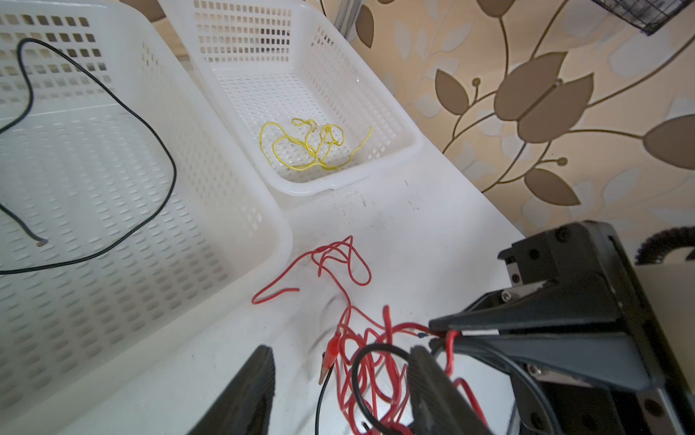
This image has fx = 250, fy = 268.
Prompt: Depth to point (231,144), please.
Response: 24.2 cm

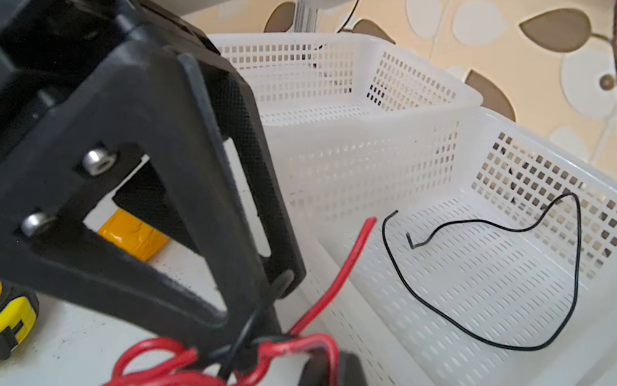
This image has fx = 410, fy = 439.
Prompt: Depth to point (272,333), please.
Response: 11.6 cm

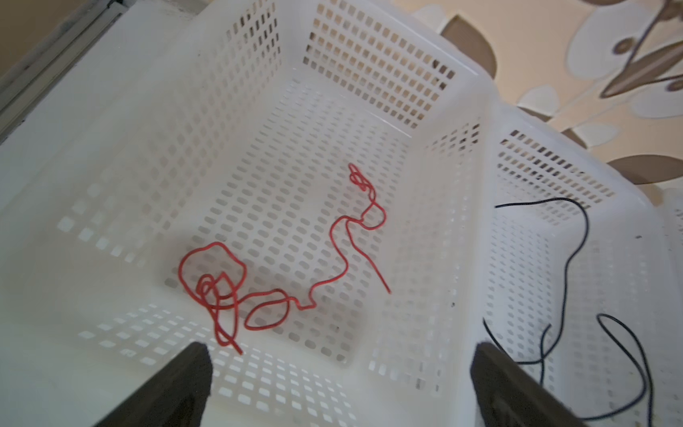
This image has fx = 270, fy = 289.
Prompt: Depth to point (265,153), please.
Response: 28.5 cm

